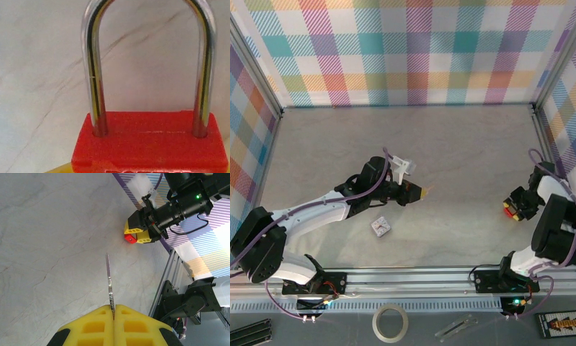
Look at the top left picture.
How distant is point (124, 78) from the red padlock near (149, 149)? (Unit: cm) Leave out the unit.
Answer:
2.5
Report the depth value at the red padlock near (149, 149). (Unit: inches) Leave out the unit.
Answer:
2.9
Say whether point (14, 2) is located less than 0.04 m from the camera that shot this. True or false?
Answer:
False.
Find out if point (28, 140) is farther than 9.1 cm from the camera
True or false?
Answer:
True.
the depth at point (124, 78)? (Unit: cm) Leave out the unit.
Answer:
8.8
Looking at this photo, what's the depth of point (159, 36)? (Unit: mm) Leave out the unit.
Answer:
76
